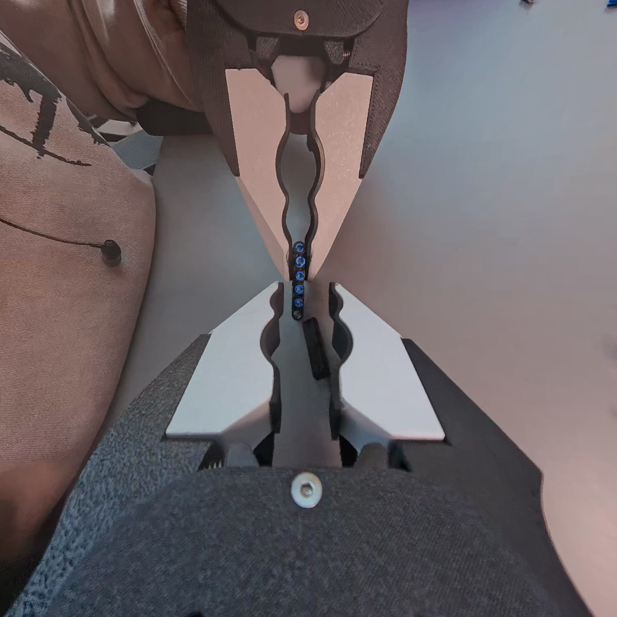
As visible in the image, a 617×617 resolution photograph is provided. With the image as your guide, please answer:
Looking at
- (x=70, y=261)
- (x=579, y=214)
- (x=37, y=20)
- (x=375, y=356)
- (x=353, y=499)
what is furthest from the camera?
(x=37, y=20)

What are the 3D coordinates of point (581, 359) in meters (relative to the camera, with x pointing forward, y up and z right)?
(0.125, -0.025, 0.132)

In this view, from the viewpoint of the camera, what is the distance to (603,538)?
0.106 metres

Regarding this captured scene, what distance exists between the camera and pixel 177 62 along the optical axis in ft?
0.653

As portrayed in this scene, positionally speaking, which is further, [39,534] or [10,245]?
[39,534]

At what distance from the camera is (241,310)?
0.108 meters

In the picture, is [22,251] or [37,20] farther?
[37,20]

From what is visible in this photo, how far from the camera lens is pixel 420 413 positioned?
6.8 cm

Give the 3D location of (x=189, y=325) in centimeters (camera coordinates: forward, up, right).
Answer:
(20.4, -1.4, -9.4)

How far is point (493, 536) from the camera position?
0.044 metres

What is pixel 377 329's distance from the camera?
0.320 feet

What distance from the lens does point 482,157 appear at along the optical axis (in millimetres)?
170

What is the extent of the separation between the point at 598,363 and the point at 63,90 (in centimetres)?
45.7

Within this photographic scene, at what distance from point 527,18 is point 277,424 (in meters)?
0.323

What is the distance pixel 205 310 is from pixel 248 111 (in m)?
0.137

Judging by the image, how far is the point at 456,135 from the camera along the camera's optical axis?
181 millimetres

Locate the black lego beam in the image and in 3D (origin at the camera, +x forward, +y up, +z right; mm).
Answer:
(298, 283), at (152, 14, -6)

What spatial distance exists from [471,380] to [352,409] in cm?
10.0
